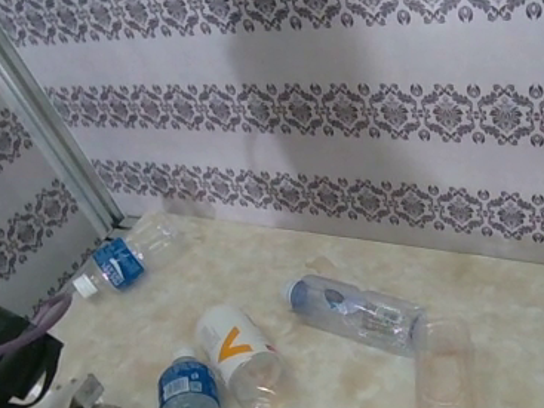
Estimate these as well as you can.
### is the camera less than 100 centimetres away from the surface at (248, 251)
yes

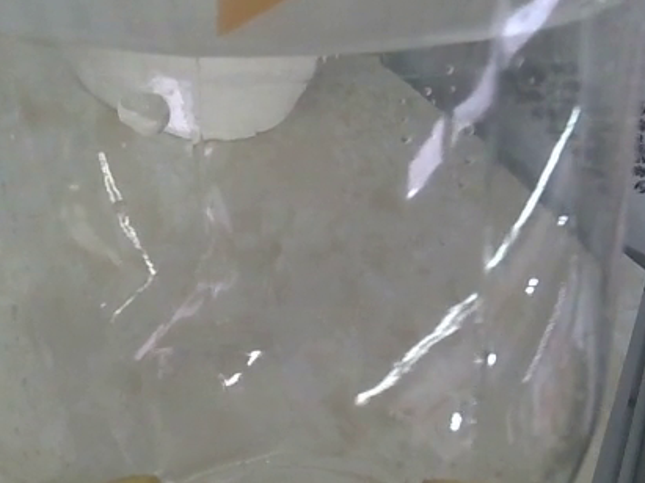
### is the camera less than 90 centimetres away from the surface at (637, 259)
yes

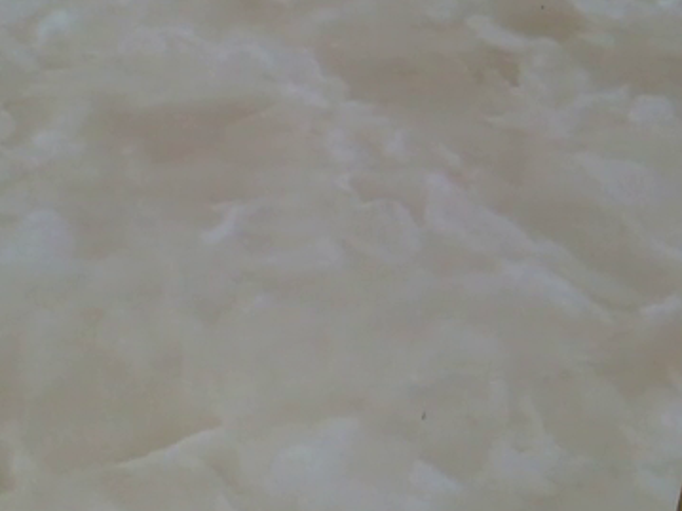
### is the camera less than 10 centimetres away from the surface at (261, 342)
no

